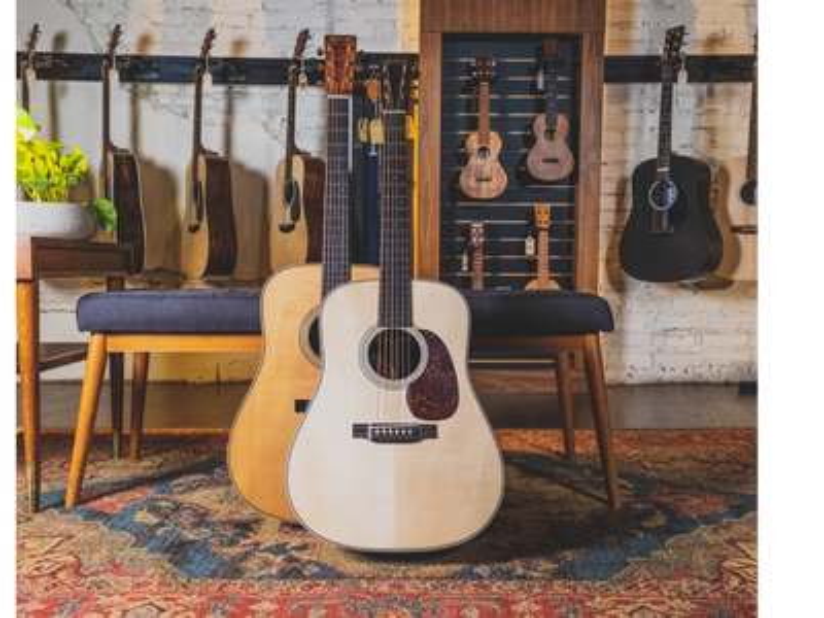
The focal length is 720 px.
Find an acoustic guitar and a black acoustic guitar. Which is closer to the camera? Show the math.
Acoustic guitar: at (394, 394), depth: about 142.3 cm
Black acoustic guitar: at (670, 202), depth: about 305.1 cm
Compare the depths: 142.3 < 305.1
Closer to the camera: acoustic guitar
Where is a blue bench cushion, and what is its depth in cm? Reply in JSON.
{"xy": [250, 314], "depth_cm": 168.9}
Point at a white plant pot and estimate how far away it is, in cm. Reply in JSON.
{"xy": [50, 221], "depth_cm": 189.9}
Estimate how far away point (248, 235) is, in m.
3.400
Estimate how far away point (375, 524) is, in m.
1.412
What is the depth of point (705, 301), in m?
3.186
